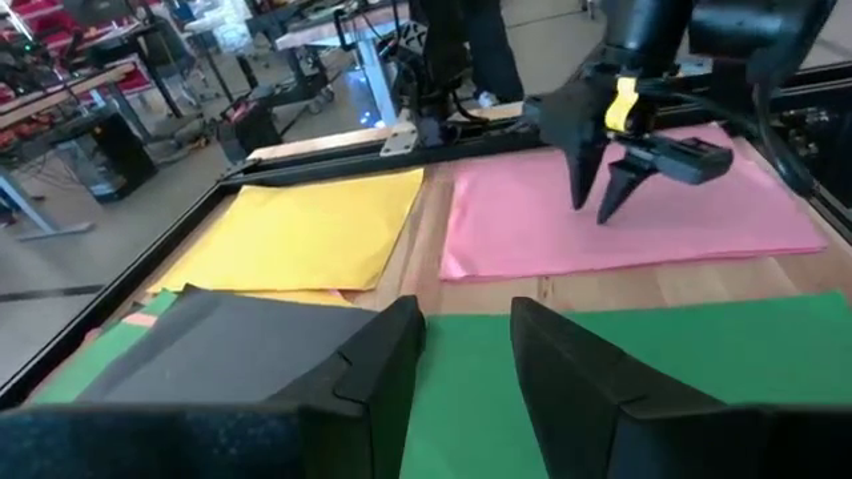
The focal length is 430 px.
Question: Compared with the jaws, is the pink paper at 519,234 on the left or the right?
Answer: Right.

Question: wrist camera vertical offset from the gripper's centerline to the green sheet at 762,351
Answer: Down: 0.107 m.

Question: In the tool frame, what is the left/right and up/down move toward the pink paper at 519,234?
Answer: Right: 0.081 m, down: 0.087 m.

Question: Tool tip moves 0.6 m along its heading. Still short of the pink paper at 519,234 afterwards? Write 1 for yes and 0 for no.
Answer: 0

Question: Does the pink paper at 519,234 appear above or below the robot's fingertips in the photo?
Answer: Above.

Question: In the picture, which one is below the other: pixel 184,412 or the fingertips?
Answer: Pixel 184,412.

